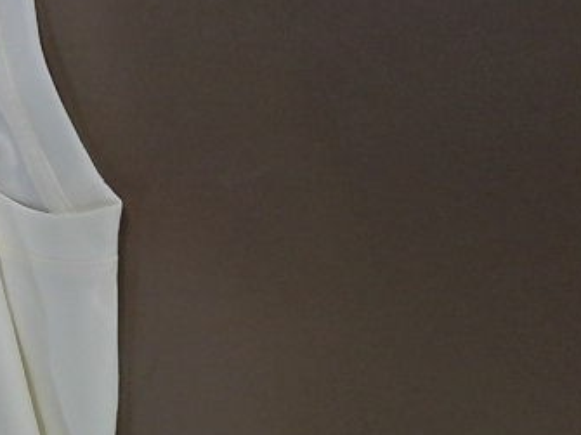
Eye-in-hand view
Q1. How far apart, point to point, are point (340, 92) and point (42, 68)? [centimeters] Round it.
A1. about 13 cm

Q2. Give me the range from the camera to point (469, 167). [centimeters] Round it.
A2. about 29 cm

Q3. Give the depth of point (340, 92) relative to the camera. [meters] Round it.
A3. about 0.30 m

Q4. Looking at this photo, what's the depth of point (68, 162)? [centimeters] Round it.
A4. about 33 cm

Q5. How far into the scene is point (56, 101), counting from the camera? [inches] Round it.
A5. about 13 in

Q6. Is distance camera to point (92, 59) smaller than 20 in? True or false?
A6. true

